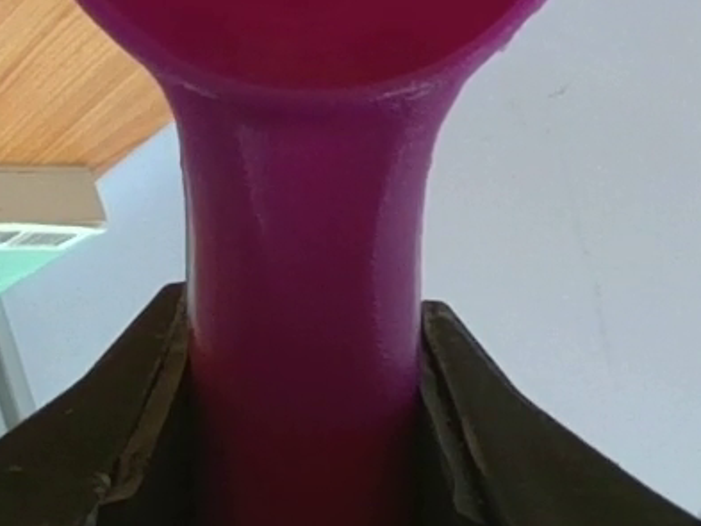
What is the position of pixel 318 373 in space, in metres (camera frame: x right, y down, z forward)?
(-0.003, 0.010, 0.105)

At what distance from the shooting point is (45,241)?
0.456 m

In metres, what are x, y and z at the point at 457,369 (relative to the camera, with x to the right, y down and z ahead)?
(0.010, 0.010, 0.109)

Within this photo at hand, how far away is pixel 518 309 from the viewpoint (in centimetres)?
39.6

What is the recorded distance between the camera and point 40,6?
318mm

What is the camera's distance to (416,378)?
0.359ft

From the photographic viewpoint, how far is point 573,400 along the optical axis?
0.389 meters

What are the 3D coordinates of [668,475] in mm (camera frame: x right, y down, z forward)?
(100, 66, 372)

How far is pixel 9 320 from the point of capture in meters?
0.590

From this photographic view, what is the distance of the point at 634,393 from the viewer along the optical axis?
0.374 metres

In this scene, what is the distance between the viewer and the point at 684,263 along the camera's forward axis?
1.170ft

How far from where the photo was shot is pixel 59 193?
44.9cm
